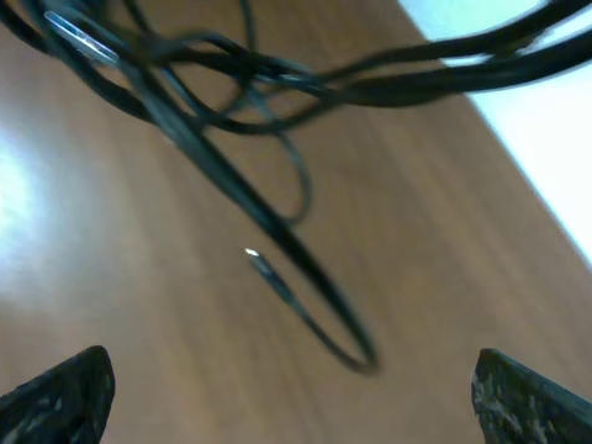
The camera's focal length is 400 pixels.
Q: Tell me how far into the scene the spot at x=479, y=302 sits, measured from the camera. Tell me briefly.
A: Maybe 0.463 metres.
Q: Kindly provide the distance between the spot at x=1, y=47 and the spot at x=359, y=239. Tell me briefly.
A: It's about 0.558 metres.
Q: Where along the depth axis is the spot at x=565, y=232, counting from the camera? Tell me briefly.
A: Maybe 0.503 metres.
